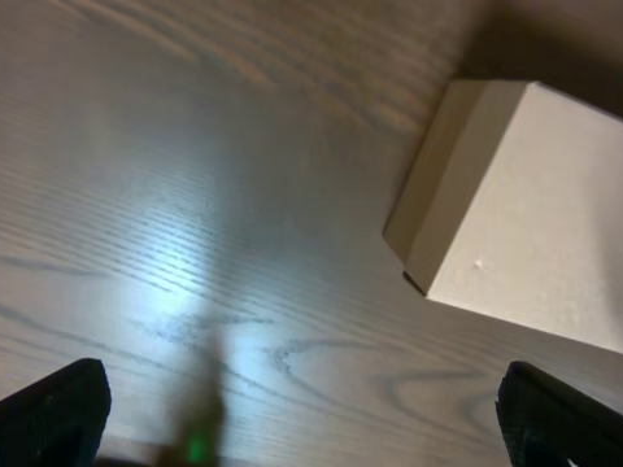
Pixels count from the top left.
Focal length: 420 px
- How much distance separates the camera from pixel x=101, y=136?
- around 11.7 in
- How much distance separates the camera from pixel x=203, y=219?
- around 12.9 in
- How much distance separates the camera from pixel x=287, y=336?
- around 14.8 in
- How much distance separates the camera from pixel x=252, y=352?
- around 14.9 in
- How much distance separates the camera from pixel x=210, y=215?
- around 12.9 in
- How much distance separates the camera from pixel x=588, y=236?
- around 10.2 in
